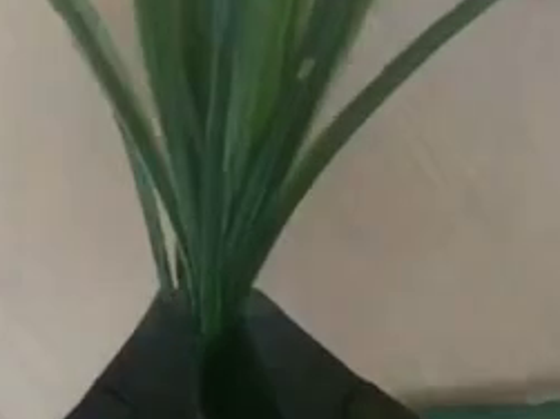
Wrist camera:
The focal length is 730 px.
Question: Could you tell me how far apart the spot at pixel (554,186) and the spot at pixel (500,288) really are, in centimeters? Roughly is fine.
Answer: Somewhere around 2 centimeters.

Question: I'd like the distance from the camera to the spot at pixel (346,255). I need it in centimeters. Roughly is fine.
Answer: The camera is 15 centimeters from the spot at pixel (346,255).

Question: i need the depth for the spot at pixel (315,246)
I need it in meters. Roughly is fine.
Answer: Roughly 0.15 meters from the viewpoint.

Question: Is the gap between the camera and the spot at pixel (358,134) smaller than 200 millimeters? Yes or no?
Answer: Yes

